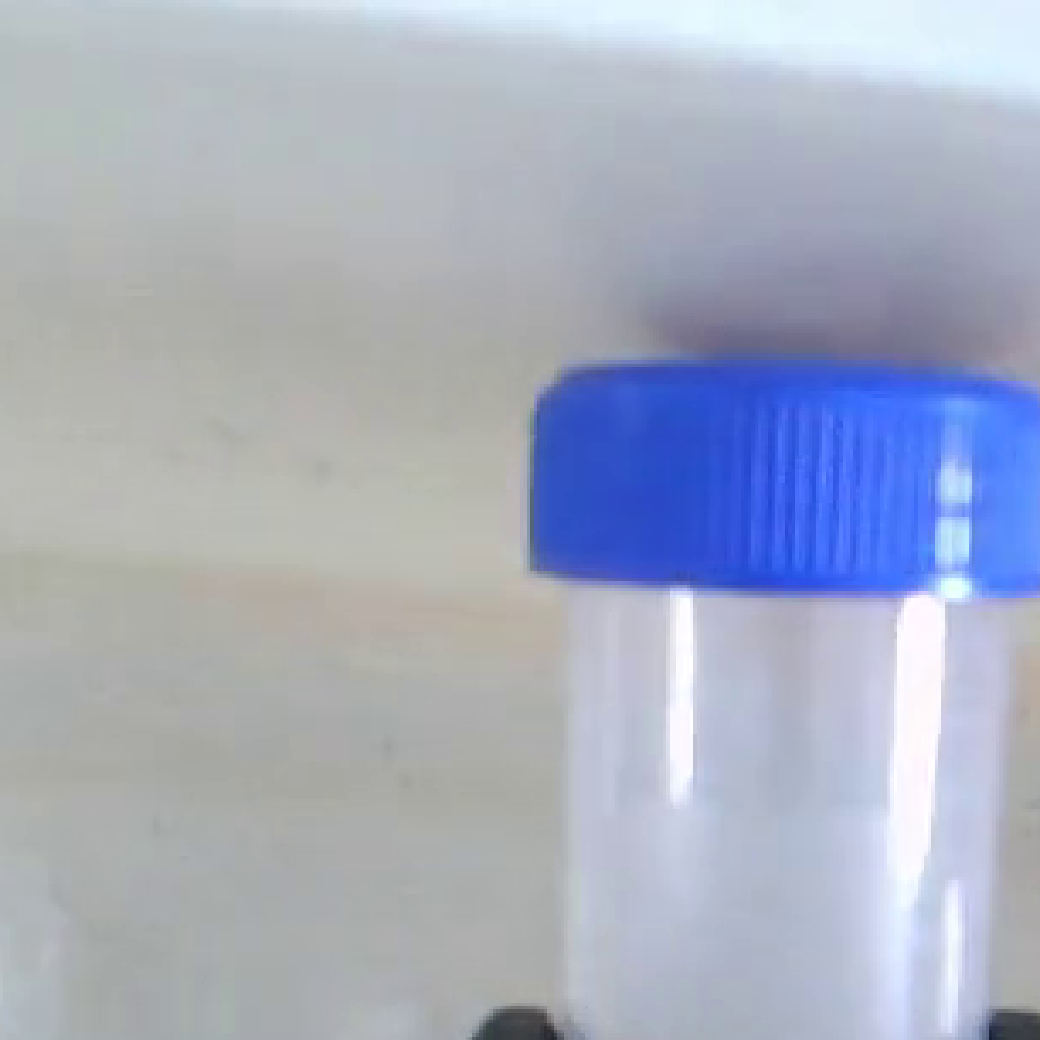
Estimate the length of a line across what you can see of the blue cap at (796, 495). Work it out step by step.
Actual size: about 1.3 cm
Edges: (795, 596), (799, 362)
Size in the image = sqrt((799 - 795)^2 + (596 - 362)^2) = 234 px
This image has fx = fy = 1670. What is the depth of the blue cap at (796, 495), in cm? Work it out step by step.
Depth = focal length * actual size / size in the image = 1670 * 1.3 / 234 = 9.3 cm
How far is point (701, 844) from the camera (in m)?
0.095
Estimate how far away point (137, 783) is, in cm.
22.5
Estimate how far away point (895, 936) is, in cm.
9.6
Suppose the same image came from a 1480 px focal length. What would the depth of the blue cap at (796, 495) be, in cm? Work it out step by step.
Depth = focal length * actual size / size in the image = 1480 * 1.3 / 234 = 8.2 cm
